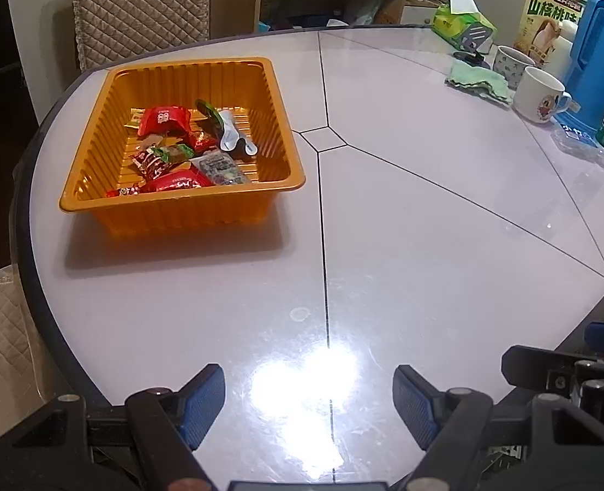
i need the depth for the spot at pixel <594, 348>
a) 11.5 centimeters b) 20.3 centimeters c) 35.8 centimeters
b
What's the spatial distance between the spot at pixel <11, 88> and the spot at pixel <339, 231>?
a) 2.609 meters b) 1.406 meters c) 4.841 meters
a
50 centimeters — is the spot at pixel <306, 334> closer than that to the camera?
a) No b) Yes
b
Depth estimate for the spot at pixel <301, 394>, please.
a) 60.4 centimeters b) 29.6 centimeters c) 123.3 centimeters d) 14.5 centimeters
b
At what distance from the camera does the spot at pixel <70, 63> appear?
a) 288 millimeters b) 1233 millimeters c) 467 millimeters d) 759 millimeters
b
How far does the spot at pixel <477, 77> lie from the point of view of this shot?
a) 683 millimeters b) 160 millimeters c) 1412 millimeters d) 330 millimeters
a
